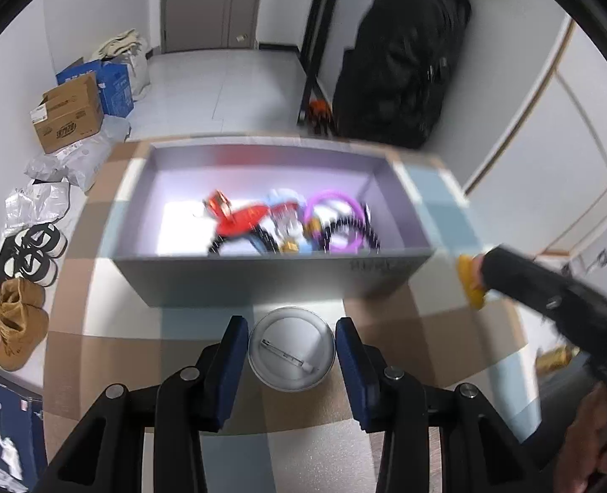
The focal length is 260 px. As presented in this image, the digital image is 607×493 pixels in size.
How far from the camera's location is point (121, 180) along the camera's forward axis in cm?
20.5

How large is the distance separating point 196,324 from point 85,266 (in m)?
0.108

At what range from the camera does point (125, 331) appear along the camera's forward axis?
13.6 cm

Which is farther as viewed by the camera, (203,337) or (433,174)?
(433,174)

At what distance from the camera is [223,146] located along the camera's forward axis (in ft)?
0.552

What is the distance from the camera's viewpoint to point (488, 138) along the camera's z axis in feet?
1.091

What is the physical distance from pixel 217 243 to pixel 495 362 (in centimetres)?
26.5

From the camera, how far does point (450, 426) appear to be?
0.056 m

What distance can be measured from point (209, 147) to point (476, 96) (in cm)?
46.4

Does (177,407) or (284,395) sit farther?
(284,395)

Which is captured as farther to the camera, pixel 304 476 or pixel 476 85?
pixel 476 85

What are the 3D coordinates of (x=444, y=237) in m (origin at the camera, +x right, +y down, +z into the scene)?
(0.149, -0.011, 0.245)

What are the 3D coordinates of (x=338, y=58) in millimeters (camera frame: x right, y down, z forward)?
(173, -878, 965)

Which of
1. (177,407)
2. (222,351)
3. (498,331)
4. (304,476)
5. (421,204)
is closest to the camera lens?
(177,407)

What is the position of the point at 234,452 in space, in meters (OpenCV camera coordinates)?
(-0.039, 0.120, 0.111)

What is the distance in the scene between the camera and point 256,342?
0.115 m

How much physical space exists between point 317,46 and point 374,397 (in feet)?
3.394

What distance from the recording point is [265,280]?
0.138m

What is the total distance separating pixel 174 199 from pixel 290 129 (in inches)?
38.69

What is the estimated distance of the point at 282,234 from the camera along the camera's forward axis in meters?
0.196

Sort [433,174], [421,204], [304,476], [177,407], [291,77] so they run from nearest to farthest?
[177,407] < [304,476] < [421,204] < [433,174] < [291,77]

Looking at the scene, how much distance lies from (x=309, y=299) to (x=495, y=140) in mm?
411

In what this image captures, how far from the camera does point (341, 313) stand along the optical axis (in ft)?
0.584
